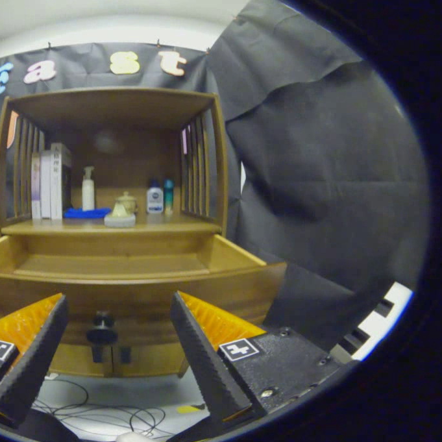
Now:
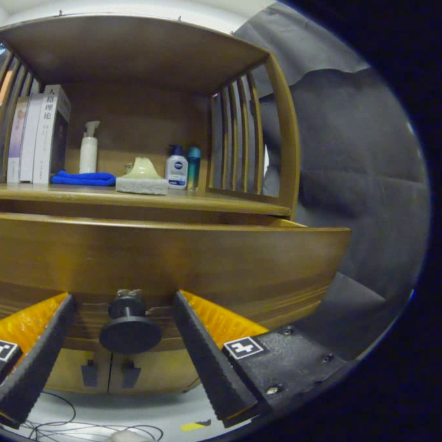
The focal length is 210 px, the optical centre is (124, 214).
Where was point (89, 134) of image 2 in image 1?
[87, 177]
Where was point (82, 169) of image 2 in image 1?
[84, 204]
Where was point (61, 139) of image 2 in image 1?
[67, 183]
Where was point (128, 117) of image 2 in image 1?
[119, 155]
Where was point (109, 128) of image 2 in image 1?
[103, 166]
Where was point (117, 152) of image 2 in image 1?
[109, 188]
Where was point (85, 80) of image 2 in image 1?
[78, 124]
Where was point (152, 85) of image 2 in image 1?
[137, 125]
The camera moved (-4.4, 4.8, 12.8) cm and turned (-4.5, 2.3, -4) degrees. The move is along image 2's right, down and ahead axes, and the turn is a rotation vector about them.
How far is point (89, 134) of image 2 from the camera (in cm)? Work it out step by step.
In image 1: (87, 177)
Lens distortion: too large to triangulate
Estimated depth ≈ 60.4 cm
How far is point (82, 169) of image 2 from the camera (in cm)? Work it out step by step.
In image 1: (84, 204)
Lens distortion: too large to triangulate
Estimated depth ≈ 60.9 cm
